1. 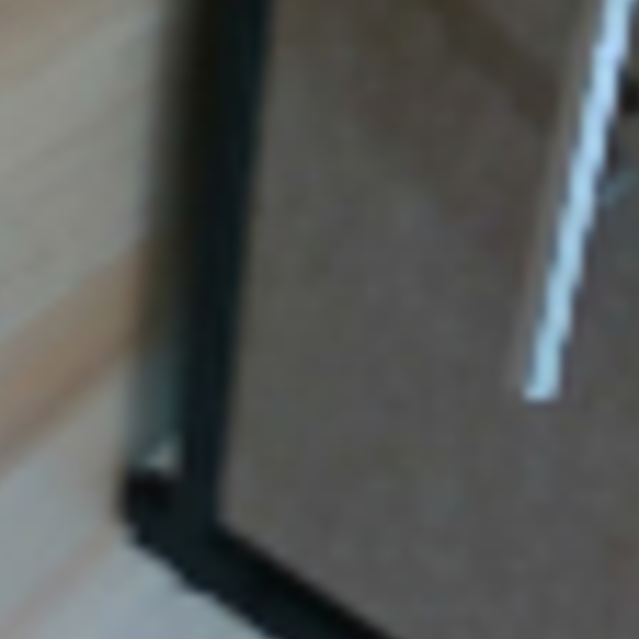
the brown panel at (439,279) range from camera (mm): 383
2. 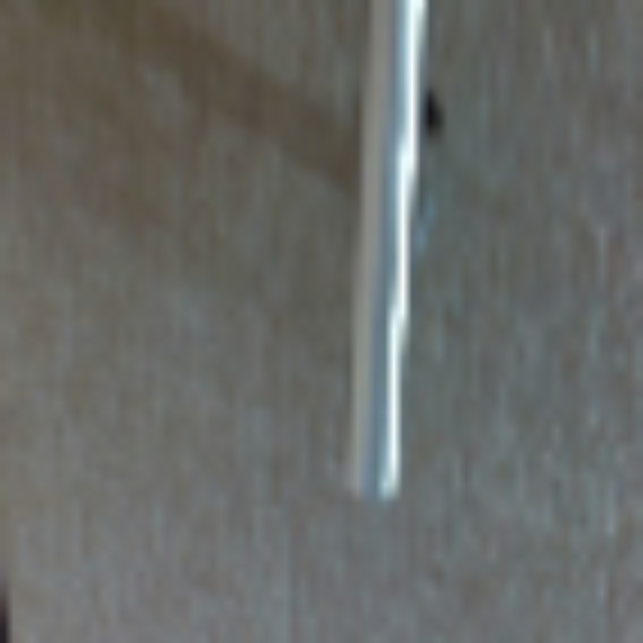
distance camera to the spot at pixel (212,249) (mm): 237
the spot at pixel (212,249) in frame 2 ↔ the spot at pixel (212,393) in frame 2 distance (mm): 26
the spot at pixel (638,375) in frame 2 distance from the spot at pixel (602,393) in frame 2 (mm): 8
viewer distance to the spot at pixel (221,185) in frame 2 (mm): 232
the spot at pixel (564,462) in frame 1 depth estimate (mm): 378
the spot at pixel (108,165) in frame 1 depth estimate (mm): 385
